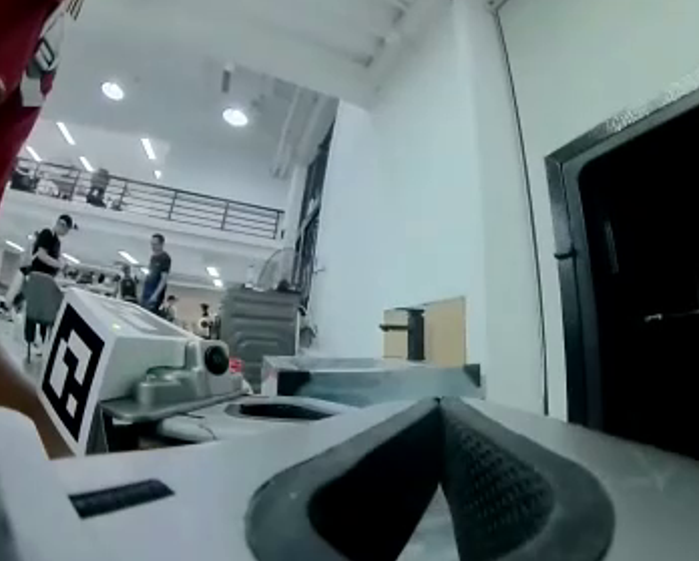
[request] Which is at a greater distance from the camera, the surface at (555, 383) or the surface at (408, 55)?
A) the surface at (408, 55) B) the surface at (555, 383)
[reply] A
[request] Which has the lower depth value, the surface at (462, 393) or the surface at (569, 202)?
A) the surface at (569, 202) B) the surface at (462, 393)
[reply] A
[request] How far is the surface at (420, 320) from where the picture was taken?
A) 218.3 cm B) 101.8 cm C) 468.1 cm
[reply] B
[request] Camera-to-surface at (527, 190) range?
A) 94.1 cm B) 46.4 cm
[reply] A
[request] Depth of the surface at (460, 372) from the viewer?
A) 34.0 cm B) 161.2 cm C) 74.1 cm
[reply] C
